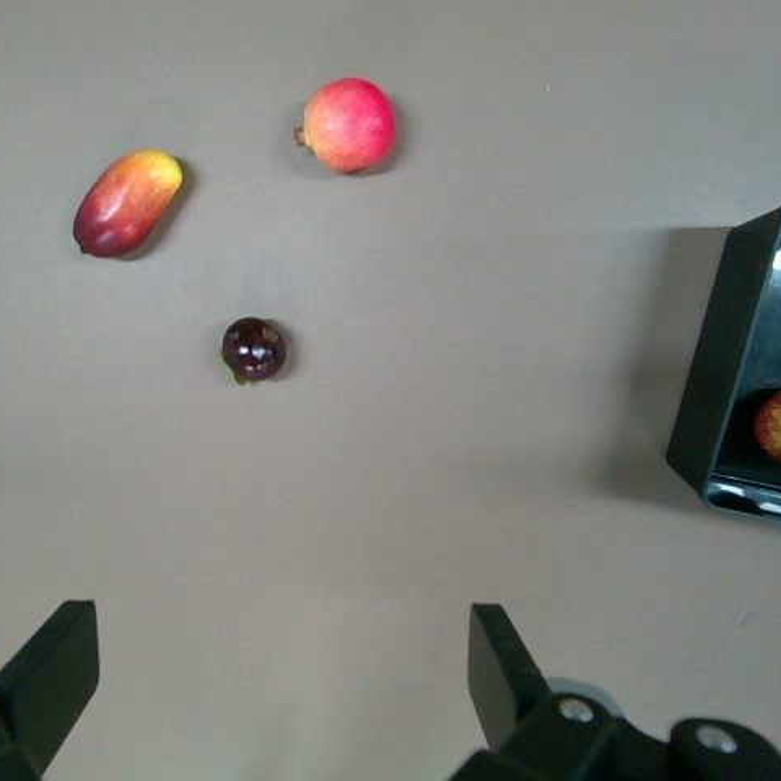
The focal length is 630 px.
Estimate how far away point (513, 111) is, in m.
0.560
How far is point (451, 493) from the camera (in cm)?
62.0
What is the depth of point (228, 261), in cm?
61.8
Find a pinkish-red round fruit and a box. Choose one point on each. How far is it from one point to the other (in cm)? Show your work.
Pinkish-red round fruit: at (347, 129), depth ≈ 51.6 cm
Box: at (767, 340), depth ≈ 55.7 cm
Gap across the image ≈ 41.3 cm
Depth gap = 55.7 − 51.6 = 4.1 cm
Distance = √(gap across the image² + depth gap²) = √(41.3² + 4.1²) = 41.5 cm
